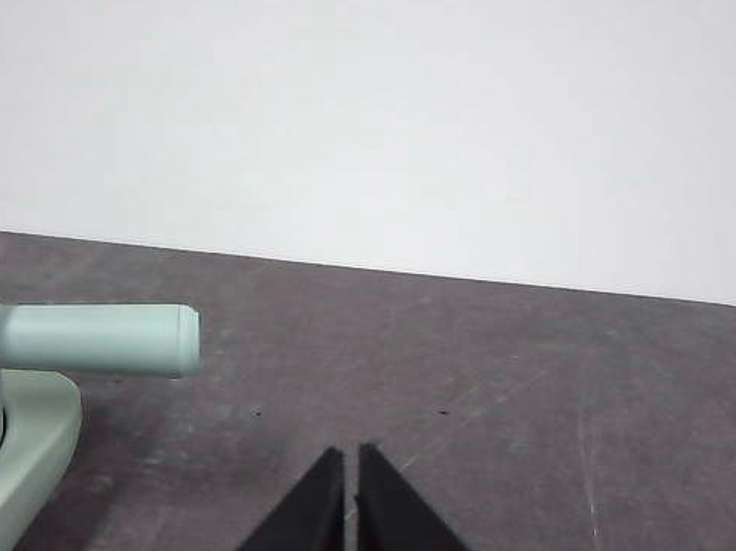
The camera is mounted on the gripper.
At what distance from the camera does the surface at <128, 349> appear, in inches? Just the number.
11.0
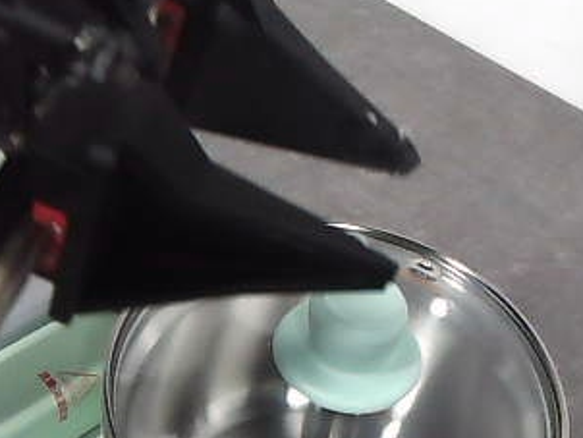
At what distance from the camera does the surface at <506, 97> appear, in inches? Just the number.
28.6
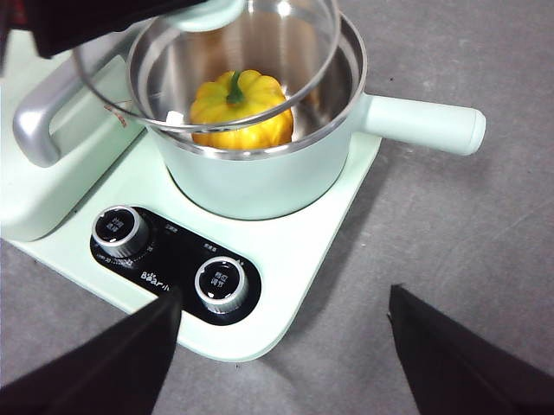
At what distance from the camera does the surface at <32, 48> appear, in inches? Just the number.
13.7
